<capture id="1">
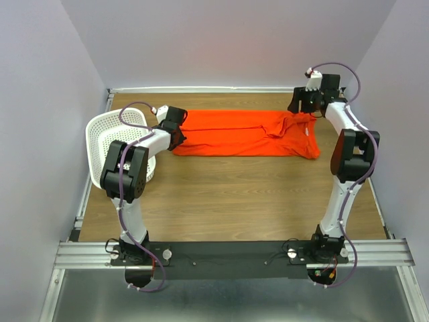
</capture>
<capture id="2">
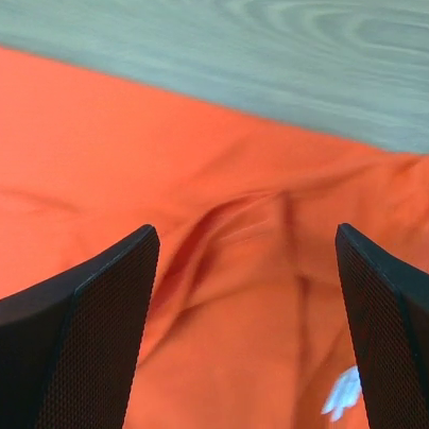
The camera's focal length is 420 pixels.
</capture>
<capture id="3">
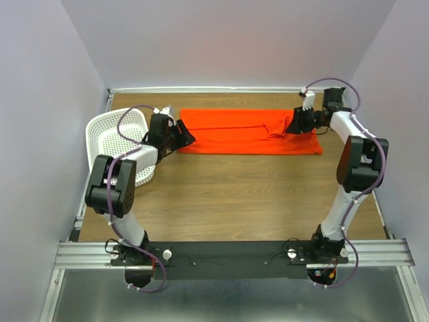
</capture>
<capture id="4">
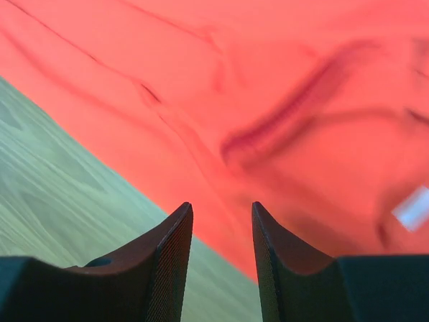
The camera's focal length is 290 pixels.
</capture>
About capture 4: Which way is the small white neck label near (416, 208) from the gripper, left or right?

right

